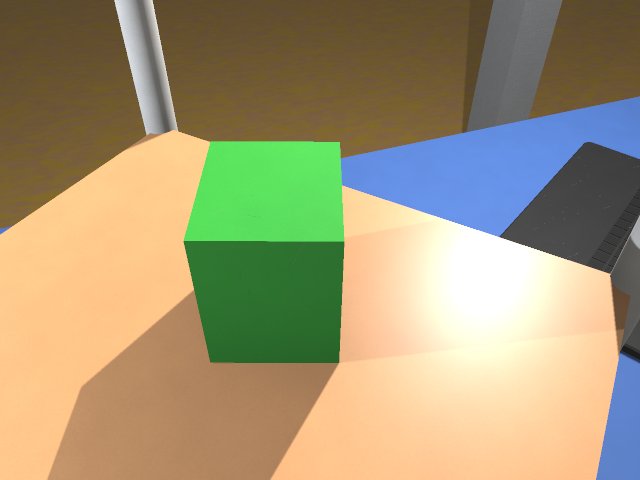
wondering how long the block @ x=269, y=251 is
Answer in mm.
83 millimetres.
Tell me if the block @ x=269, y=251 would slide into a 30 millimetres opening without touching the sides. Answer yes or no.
No.
